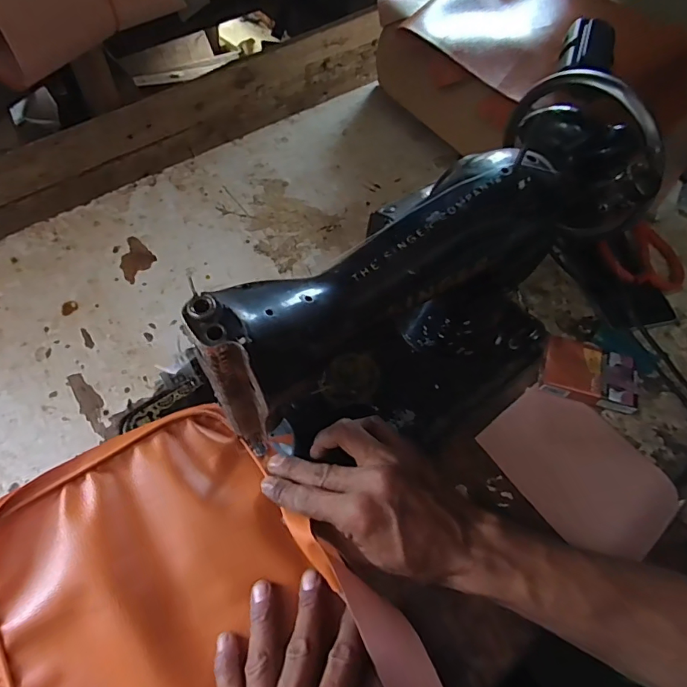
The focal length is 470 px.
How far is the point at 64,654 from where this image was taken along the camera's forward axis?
12.54 inches

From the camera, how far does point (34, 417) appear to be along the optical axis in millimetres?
397

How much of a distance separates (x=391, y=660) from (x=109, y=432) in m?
0.276

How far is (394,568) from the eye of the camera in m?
0.313

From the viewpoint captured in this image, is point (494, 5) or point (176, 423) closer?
point (176, 423)

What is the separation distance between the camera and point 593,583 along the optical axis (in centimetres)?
30.9

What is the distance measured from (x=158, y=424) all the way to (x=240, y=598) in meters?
0.150

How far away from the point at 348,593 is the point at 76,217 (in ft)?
1.504

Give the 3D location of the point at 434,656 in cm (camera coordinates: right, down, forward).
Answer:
(6.4, 22.0, 33.3)

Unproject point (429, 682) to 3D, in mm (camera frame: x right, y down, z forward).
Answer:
(56, 219, 306)

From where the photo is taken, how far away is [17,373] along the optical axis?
41.7 centimetres

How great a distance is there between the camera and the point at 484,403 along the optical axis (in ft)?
1.401

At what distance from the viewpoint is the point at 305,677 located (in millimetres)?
290

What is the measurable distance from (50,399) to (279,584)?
0.818 feet

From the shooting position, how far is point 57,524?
0.353m

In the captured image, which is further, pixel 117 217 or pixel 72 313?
pixel 117 217

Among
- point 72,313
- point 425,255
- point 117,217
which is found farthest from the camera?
point 117,217

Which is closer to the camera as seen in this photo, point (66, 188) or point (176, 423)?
point (176, 423)

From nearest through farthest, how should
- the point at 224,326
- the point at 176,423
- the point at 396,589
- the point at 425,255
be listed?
the point at 224,326, the point at 425,255, the point at 396,589, the point at 176,423

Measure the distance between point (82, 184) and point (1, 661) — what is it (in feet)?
1.705

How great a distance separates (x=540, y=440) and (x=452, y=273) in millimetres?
207

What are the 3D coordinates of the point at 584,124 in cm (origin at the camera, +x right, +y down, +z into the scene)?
(17.2, -15.6, 32.5)

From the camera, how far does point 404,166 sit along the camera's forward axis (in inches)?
22.07
